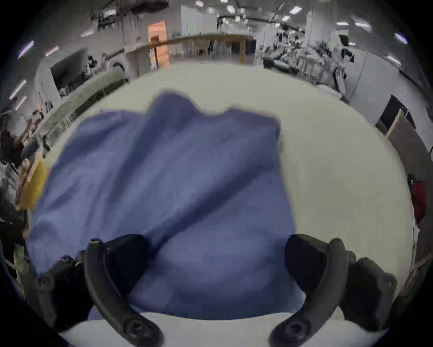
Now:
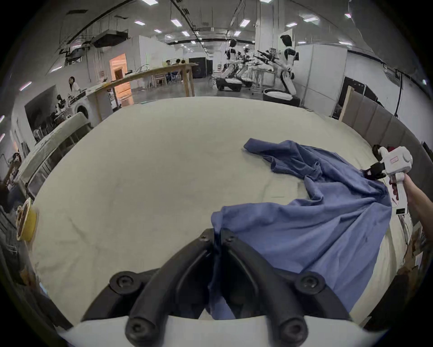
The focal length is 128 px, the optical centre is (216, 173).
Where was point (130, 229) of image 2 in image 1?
[314, 215]
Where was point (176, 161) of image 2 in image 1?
[315, 128]
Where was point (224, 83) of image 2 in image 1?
[273, 63]
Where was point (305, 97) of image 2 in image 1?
[351, 99]
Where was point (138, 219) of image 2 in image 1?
[319, 199]
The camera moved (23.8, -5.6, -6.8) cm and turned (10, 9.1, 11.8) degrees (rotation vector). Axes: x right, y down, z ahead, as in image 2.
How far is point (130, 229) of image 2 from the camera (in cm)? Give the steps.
Match in image 1: (314, 215)
Lens distortion: too large to triangulate
Depth by eye ≈ 17.6 cm
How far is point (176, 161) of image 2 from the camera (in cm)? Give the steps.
Match in image 1: (315, 128)
Lens distortion: too large to triangulate
Depth by eye ≈ 30.1 cm
